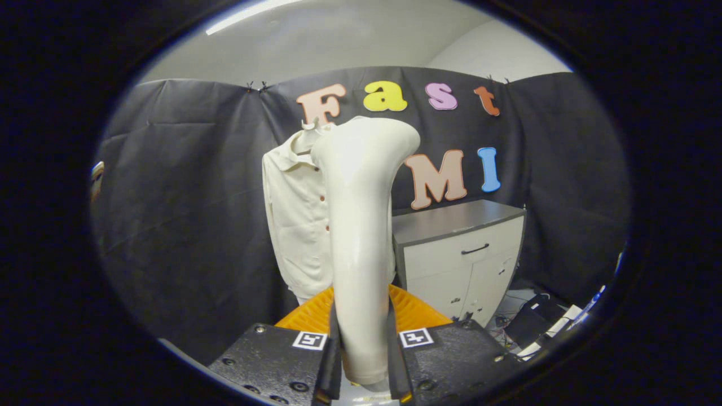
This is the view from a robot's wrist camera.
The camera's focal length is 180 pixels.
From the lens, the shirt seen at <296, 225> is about 57cm away.
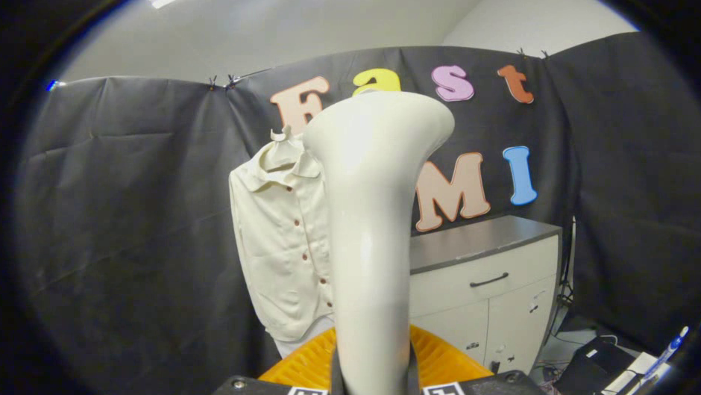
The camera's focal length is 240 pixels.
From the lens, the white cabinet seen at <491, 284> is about 54cm away.
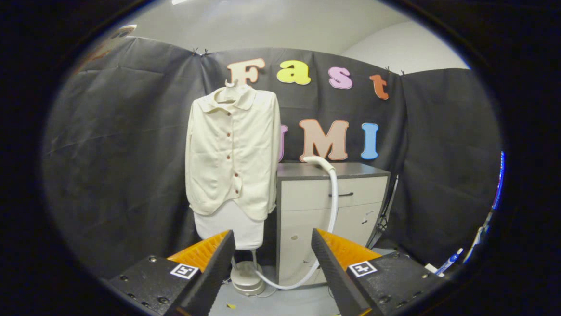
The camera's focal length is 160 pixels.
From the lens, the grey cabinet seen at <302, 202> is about 63cm away.
